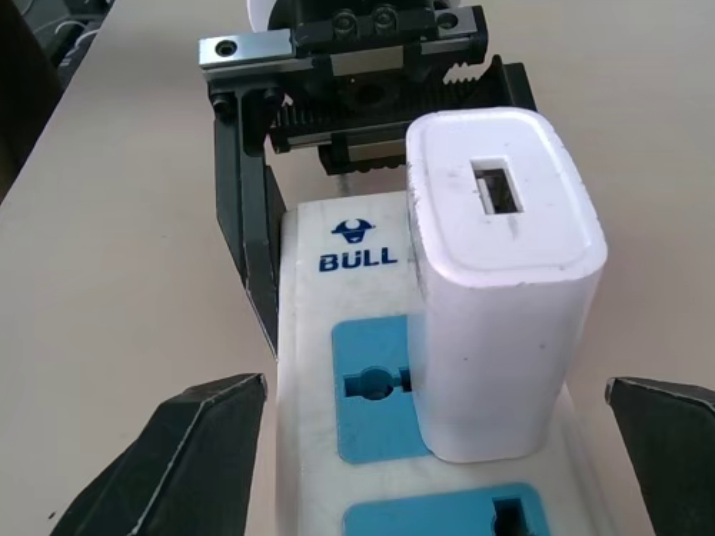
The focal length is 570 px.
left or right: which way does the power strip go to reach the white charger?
right
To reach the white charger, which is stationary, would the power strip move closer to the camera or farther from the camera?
closer
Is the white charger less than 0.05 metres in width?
yes
